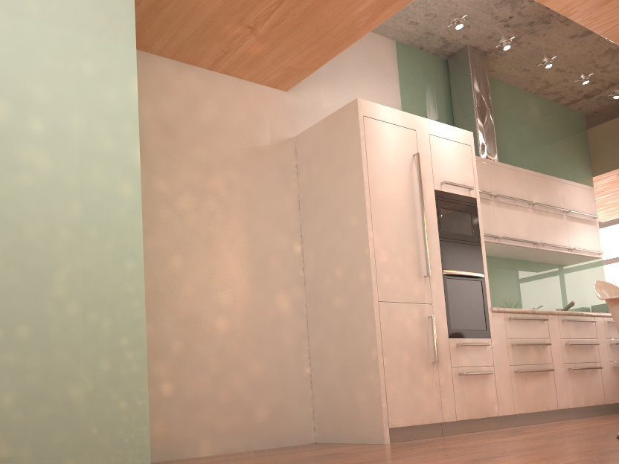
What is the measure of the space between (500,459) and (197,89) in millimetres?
3184

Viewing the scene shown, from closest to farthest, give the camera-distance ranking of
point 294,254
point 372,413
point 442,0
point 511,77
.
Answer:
point 372,413 → point 294,254 → point 442,0 → point 511,77

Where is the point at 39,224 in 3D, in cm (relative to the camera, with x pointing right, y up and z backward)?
(-89, 2, -220)

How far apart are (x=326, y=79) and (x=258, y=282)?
185cm

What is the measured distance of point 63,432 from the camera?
2061 mm

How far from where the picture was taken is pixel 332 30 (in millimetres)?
4359

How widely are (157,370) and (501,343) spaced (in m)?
2.53

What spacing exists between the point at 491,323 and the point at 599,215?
5339 mm

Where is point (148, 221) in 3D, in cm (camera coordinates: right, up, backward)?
(-101, 6, -417)

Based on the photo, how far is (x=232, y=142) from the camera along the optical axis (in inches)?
185

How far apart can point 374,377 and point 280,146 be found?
1880 millimetres

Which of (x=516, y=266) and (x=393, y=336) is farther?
(x=516, y=266)

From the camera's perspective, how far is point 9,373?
79.4 inches

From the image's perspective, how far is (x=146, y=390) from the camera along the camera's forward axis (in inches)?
89.0

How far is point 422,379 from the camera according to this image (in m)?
4.26

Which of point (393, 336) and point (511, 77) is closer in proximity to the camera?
point (393, 336)

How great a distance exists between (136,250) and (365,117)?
251cm

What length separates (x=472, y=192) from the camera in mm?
5038

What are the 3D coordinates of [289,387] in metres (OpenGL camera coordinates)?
(-0.14, -1.08, -4.48)

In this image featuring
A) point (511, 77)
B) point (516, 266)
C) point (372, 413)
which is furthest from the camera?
point (511, 77)

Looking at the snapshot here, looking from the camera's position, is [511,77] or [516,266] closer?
[516,266]

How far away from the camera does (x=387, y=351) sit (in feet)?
13.6

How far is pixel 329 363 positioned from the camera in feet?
14.6
